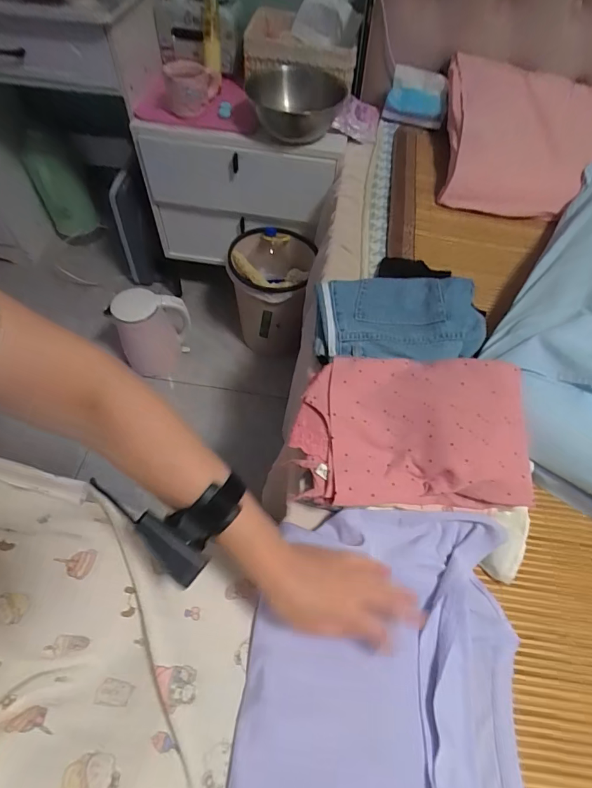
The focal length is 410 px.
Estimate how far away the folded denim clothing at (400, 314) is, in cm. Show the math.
Endpoints: (316, 319), (484, 319)
True span ≈ 25.1 cm
Apparent span = 484 − 316 = 168 px
Distance from the camera = focal length × true span ÷ apparent span = 410 × 25.1 ÷ 168 = 61.3 cm
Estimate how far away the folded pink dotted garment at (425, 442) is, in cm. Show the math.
Endpoints: (290, 435), (528, 438)
True span ≈ 29.1 cm
Apparent span = √((528 − 290)² + (438 − 435)²) = 238 px
Distance from the camera = focal length × true span ÷ apparent span = 410 × 29.1 ÷ 238 = 50.1 cm
